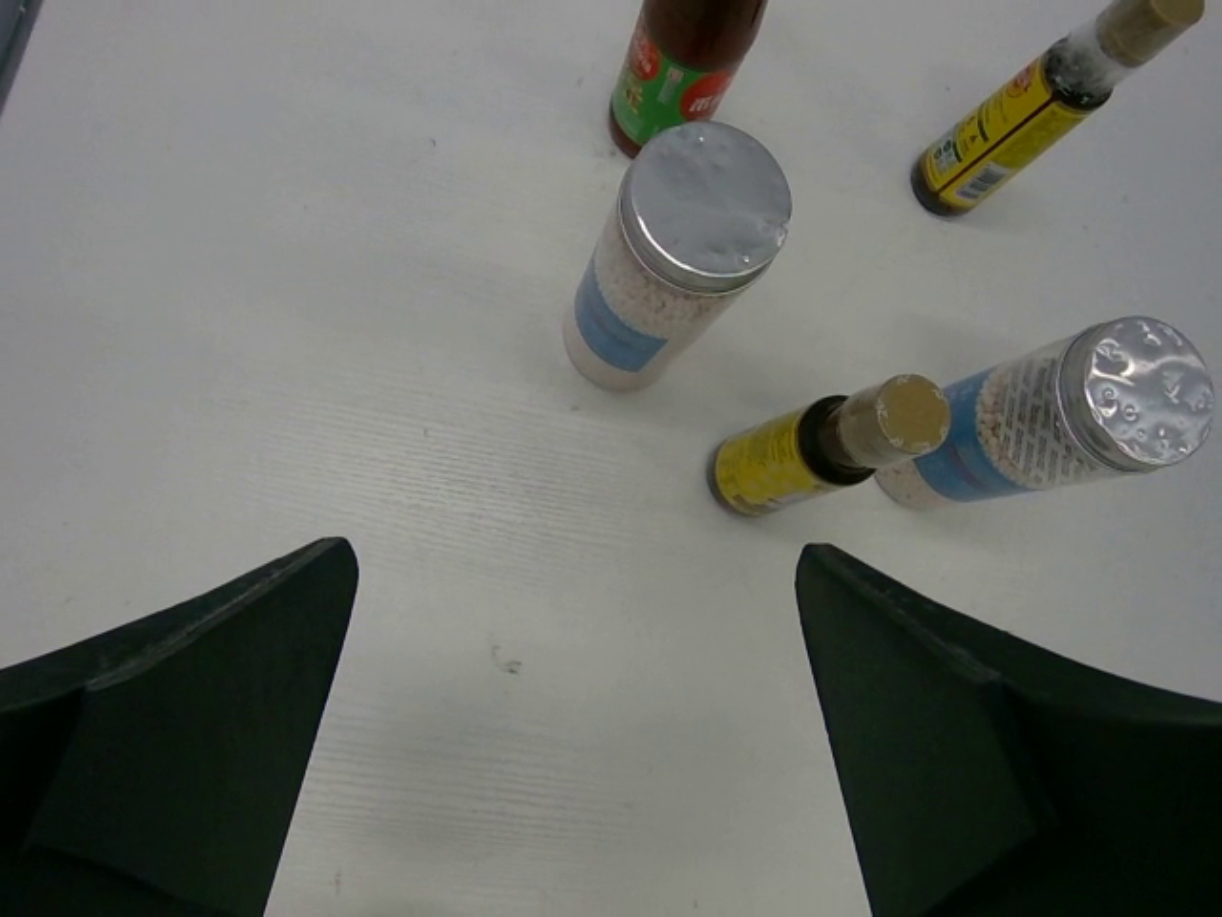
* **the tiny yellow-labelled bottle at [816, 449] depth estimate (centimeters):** 28.1
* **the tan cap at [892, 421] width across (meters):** 0.035
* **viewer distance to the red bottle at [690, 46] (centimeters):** 30.7
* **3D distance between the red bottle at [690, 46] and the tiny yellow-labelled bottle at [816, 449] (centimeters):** 17.5
